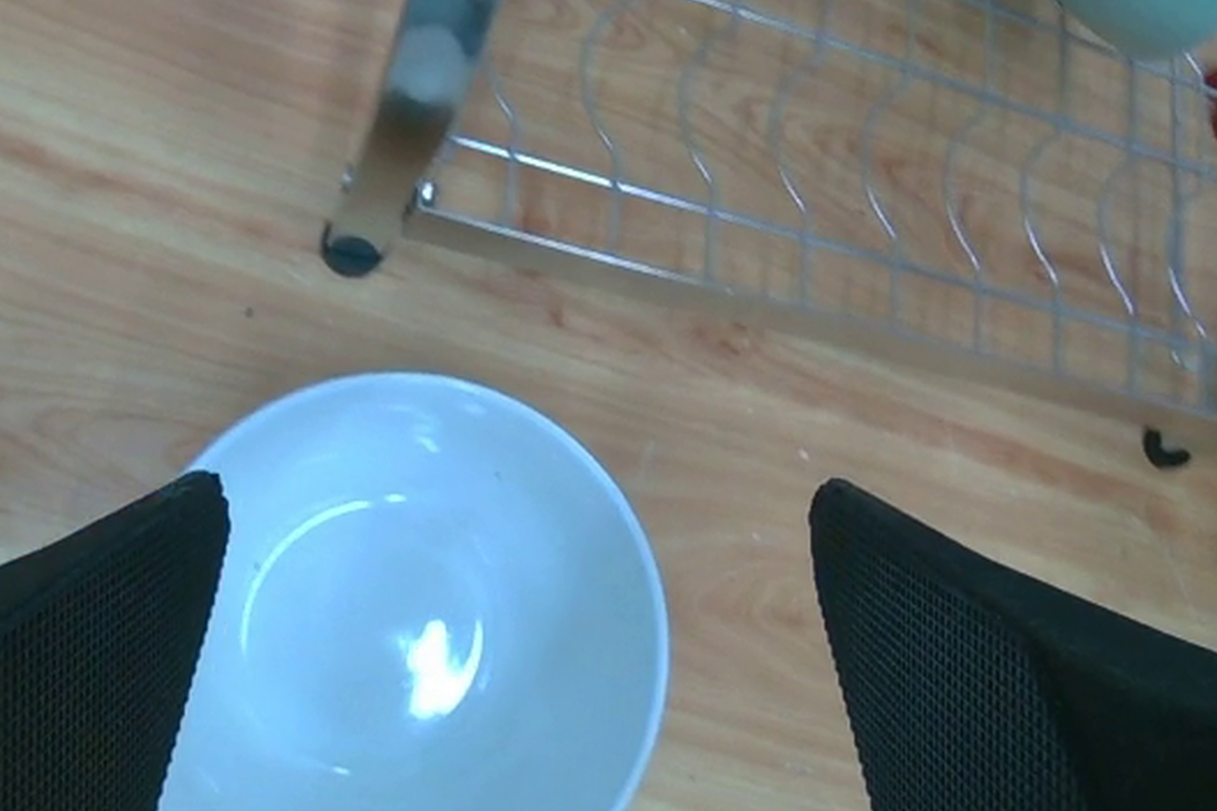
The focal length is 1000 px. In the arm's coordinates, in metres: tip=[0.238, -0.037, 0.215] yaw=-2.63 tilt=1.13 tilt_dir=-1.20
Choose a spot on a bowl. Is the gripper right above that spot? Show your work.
Bowl: at (423, 719)
Spot straight below the gripper: (346, 557)
Offset right in the picture ≈ 0.029 m
Offset up in the picture ≈ -0.052 m
Picture right, in the arm's axes = (cos(yaw), sin(yaw)) = (cos(-2.63), sin(-2.63)) = (-0.872, -0.490)
Picture up, in the arm's axes = (-sin(yaw), cos(yaw)) = (0.490, -0.872)
Move = offset right * picture right + offset up * picture up = 0.029 * (-0.872, -0.490) + (-0.052) * (0.490, -0.872) = (-0.051, 0.031) m
New position = tip + move = (0.238, -0.037) + (-0.051, 0.031) = (0.187, -0.006) m
Length of the move = sqrt((-0.051)^2 + 0.031^2) = 0.060 m
Lined up (within 0.02 m)? 0.060 >= 0.02, so no
